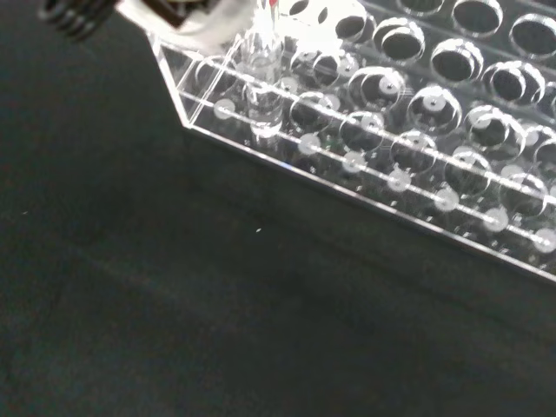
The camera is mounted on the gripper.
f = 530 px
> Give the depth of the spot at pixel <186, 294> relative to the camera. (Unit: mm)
247 mm
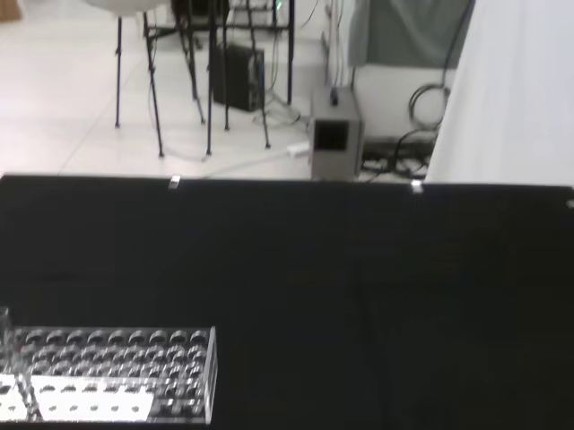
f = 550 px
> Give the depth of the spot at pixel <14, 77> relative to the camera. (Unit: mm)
3604 mm
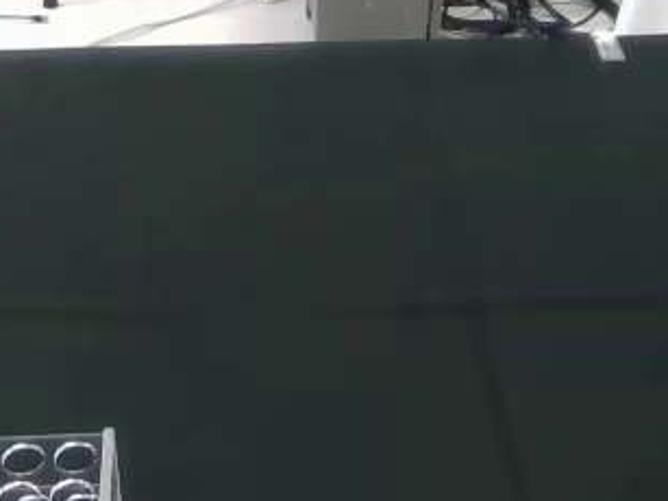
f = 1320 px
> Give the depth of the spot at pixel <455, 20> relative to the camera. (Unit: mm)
2454 mm
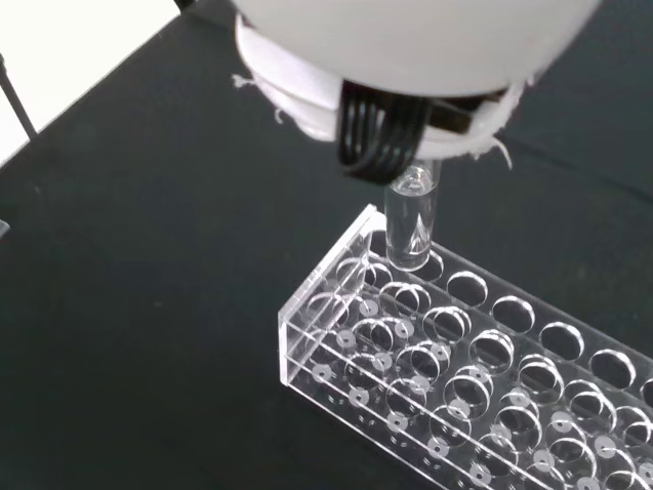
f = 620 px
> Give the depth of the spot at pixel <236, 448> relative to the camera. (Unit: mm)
324 mm
